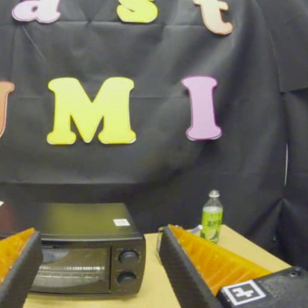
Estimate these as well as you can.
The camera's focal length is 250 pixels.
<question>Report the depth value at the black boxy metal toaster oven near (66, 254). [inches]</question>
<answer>14.9 inches</answer>
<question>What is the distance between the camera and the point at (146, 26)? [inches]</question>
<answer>39.2 inches</answer>
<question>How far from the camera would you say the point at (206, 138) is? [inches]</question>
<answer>39.1 inches</answer>
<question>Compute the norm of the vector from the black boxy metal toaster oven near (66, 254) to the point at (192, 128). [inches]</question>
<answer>29.3 inches</answer>
